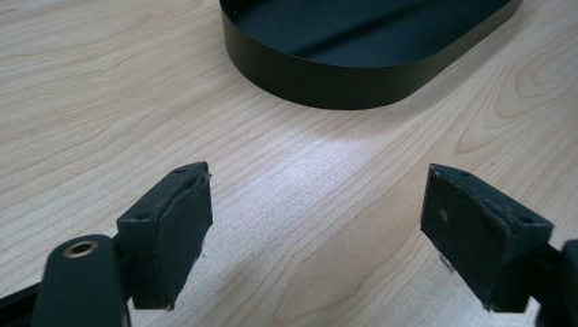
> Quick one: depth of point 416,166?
15.3 centimeters
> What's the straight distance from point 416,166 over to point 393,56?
9.1 centimeters
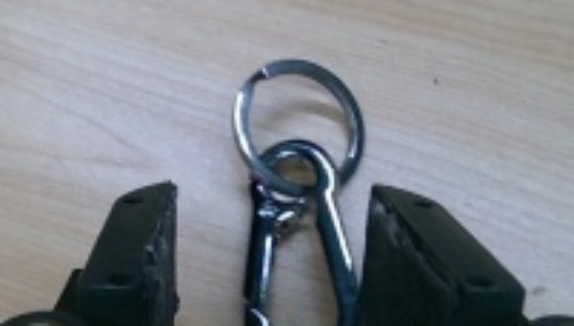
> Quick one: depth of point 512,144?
14.3 centimeters
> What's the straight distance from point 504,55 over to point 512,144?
2.3 centimeters
